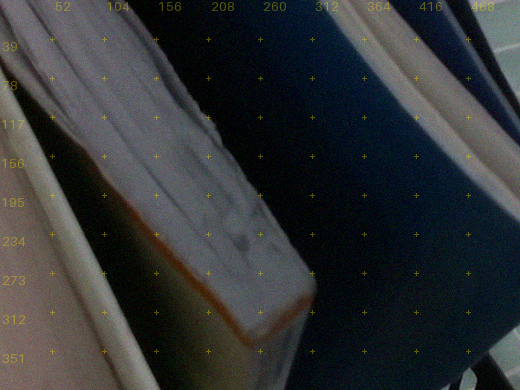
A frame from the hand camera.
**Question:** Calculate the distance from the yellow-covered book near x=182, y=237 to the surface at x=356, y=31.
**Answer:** Between the yellow-covered book near x=182, y=237 and the surface at x=356, y=31, the distance is 39 millimetres.

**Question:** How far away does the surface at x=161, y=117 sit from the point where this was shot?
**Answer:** The range from the camera to the surface at x=161, y=117 is 126 millimetres.

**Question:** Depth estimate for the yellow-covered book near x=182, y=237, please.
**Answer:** The camera is separated from the yellow-covered book near x=182, y=237 by 117 millimetres.

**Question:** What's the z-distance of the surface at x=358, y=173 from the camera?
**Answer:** The estimated depth of the surface at x=358, y=173 from the camera is 134 millimetres.

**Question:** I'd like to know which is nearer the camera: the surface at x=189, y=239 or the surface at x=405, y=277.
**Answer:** Of the surface at x=189, y=239 and the surface at x=405, y=277, the one in front from the camera's view is the surface at x=189, y=239.

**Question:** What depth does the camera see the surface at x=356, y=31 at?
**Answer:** The camera sees the surface at x=356, y=31 at a depth of 110 millimetres.

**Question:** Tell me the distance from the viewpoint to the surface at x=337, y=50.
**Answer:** Looking through the camera, the surface at x=337, y=50 is about 116 millimetres away.

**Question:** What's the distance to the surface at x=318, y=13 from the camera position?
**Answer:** The surface at x=318, y=13 is at a depth of 116 millimetres.

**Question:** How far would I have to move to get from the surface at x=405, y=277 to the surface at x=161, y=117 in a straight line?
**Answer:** distance from the surface at x=405, y=277 to the surface at x=161, y=117 is roughly 53 millimetres

